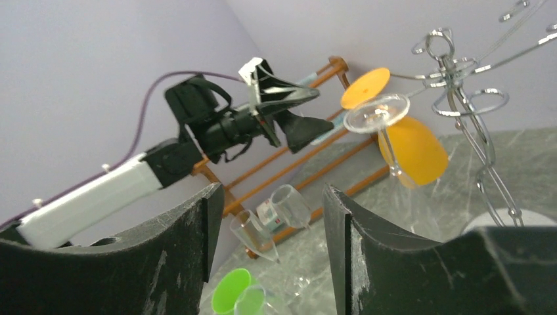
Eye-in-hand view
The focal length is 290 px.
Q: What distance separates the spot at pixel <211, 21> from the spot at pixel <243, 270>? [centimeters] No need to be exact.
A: 74 centimeters
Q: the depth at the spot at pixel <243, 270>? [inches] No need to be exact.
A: 20 inches
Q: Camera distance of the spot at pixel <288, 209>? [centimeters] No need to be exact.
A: 60 centimeters
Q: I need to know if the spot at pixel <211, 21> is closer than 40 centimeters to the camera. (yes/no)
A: no
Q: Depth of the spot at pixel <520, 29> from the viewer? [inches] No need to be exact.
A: 20 inches
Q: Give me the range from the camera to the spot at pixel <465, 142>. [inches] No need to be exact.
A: 27 inches
